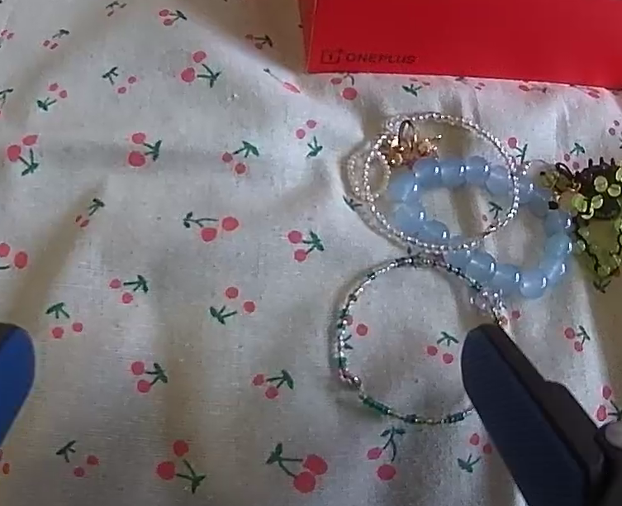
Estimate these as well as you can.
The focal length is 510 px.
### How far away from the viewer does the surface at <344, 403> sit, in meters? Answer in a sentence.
The range from the camera to the surface at <344, 403> is 0.158m.

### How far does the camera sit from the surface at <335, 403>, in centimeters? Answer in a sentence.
The camera sees the surface at <335, 403> at a depth of 15.7cm.

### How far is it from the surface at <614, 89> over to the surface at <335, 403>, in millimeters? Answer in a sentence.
The straight-line distance between the surface at <614, 89> and the surface at <335, 403> is 215mm.

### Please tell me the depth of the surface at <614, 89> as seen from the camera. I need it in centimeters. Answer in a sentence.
The distance between the lens and the surface at <614, 89> is 22.8cm.

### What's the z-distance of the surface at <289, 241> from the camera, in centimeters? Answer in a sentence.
Seen from the camera, the surface at <289, 241> lies at a depth of 17.8cm.

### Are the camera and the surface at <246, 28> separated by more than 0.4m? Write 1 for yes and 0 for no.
0

